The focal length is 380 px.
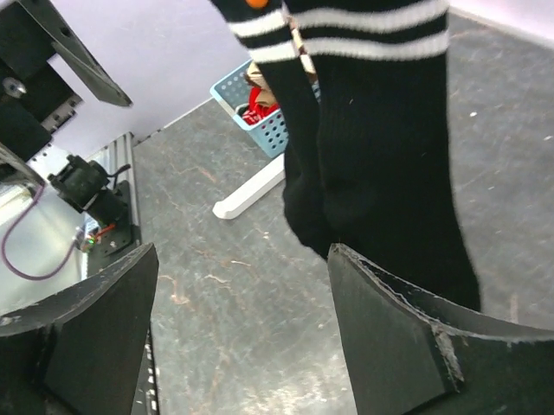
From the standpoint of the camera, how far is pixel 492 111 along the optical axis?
1.773 ft

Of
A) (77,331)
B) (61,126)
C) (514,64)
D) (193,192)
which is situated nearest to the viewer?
(77,331)

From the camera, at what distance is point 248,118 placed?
68.5cm

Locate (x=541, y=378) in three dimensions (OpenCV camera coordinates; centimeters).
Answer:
(3.3, 2.1, 4.9)

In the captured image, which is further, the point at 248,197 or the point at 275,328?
the point at 248,197

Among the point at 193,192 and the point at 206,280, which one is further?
the point at 193,192

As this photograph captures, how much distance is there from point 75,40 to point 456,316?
1.147ft

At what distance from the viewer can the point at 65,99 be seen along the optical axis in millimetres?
340

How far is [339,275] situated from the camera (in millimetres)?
132

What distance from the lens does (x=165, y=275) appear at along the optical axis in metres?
0.586

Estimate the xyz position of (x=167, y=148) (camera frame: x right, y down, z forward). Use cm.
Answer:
(-24.7, -13.3, 82.6)

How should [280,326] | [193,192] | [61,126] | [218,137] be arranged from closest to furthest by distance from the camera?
[61,126]
[280,326]
[193,192]
[218,137]

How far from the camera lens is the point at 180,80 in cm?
91.9

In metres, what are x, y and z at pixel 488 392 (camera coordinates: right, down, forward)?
(0.032, 0.028, 0.059)

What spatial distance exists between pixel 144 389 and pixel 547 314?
1.506 feet

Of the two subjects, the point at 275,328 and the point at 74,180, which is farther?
the point at 74,180

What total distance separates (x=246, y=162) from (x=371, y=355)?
0.603 meters

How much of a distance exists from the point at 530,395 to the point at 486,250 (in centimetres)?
42.3

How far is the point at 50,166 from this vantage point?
2.031 feet

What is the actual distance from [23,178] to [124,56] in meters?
0.642

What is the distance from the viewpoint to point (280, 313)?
1.543 feet

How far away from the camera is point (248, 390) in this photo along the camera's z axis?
1.396 ft

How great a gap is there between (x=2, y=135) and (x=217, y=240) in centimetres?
33.9
